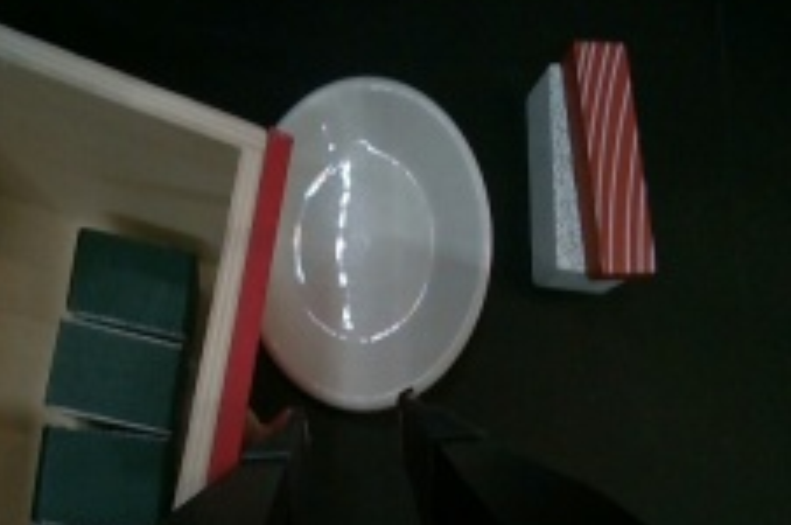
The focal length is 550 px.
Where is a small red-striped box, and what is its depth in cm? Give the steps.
Position in the image: (610, 190)
Edge pixels: (577, 163), (639, 156)
Size in pixels = sqrt((639 - 577)^2 + (163 - 156)^2) = 62 px
Physical size ≈ 2.7 cm
Distance from the camera = focal length * physical size / size in pixels = 550 * 2.7 / 62 = 24.0 cm
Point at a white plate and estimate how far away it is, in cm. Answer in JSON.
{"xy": [386, 246], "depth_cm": 23.6}
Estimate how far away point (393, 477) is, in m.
0.230
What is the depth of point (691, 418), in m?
0.257
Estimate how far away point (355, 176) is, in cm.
23.6
